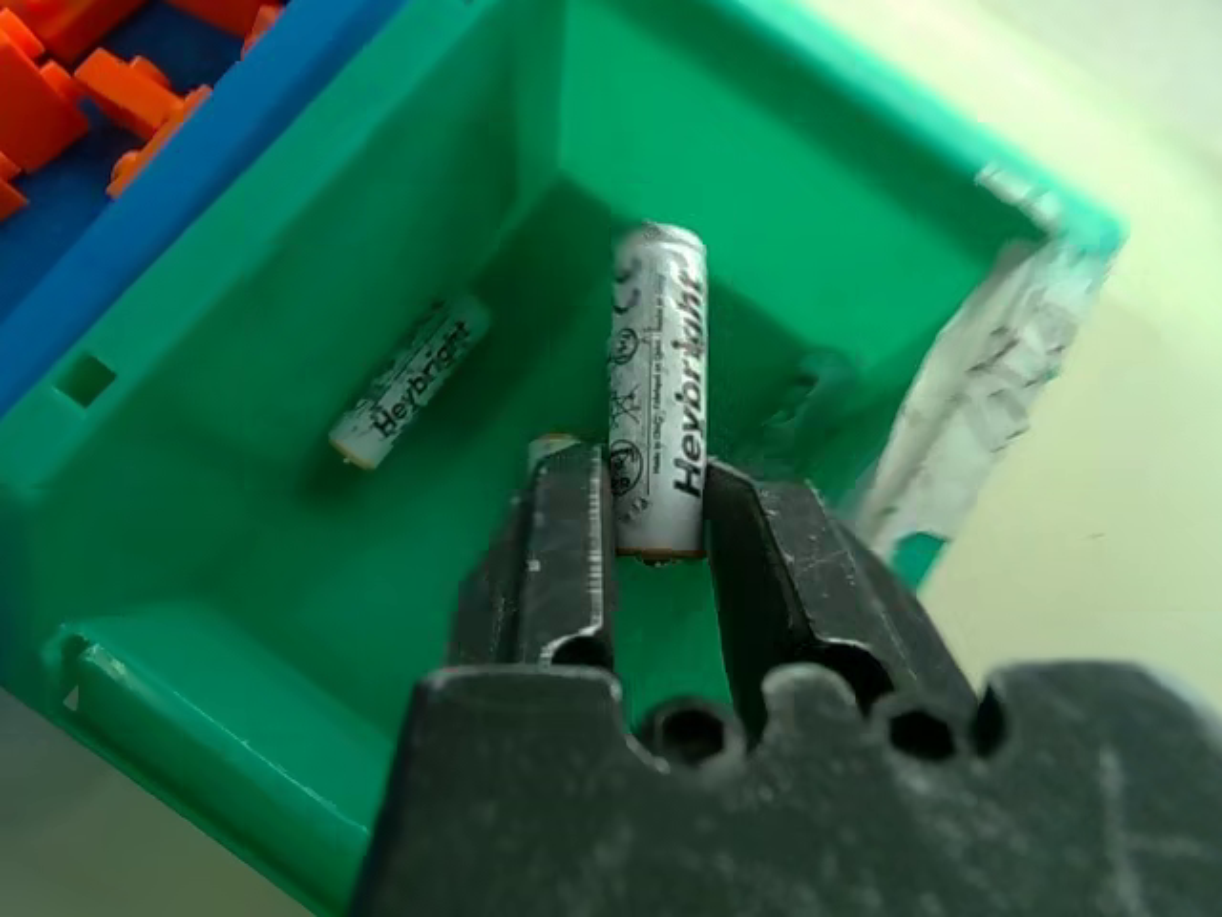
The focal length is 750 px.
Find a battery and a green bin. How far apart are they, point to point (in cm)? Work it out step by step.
Battery: pixel (655, 381), depth ≈ 11.4 cm
Green bin: pixel (287, 633), depth ≈ 17.4 cm
Offset in the image plane ≈ 9.7 cm
Depth offset = 17.4 − 11.4 = 6.0 cm
Total distance = √(offset in the image plane² + depth offset²) = √(9.7² + 6.0²) = 11.4 cm
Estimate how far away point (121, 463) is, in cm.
11.4
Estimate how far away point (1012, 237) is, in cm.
14.3
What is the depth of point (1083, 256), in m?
0.140
